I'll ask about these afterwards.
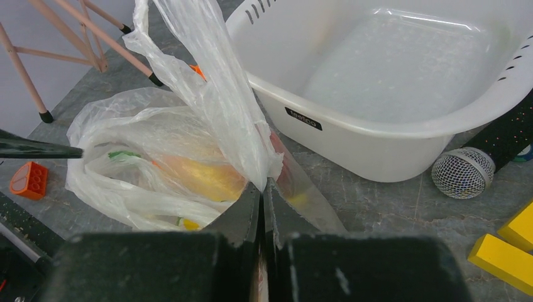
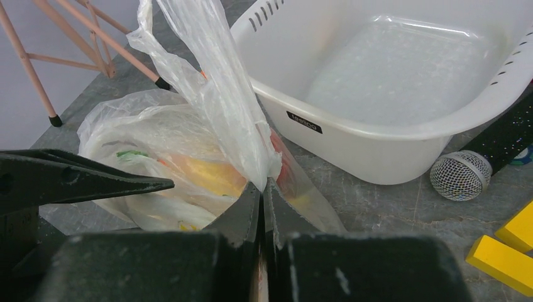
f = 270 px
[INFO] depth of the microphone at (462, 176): 26 centimeters
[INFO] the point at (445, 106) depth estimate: 36 centimeters
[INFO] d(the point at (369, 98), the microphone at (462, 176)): 17 centimeters
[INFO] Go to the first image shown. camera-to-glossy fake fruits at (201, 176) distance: 20 centimeters
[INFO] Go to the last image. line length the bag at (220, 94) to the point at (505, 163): 31 centimeters
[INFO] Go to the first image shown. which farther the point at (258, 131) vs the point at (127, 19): The point at (127, 19)
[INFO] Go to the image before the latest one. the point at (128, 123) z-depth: 22 centimeters
